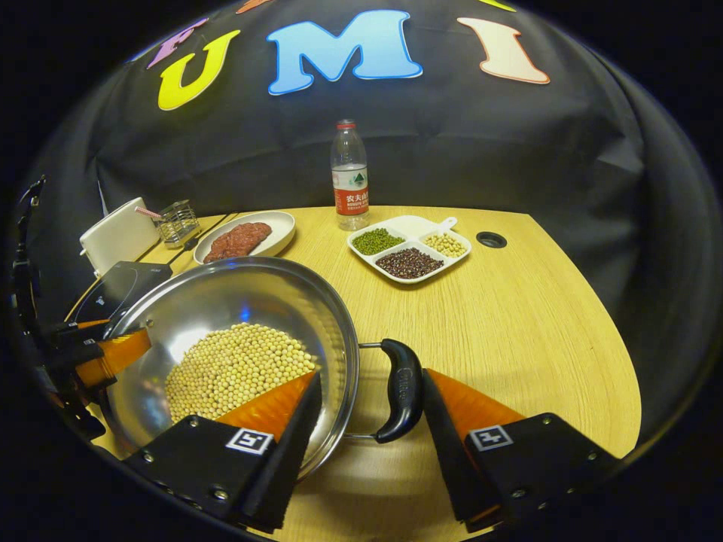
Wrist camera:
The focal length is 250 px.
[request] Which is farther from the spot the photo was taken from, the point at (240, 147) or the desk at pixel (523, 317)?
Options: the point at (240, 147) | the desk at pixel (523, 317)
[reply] the point at (240, 147)
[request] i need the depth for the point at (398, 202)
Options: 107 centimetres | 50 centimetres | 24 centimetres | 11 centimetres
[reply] 50 centimetres
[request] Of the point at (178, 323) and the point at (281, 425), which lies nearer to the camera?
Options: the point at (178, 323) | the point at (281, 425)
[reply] the point at (281, 425)
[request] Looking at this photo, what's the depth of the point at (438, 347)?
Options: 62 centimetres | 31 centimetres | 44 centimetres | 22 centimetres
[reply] 22 centimetres
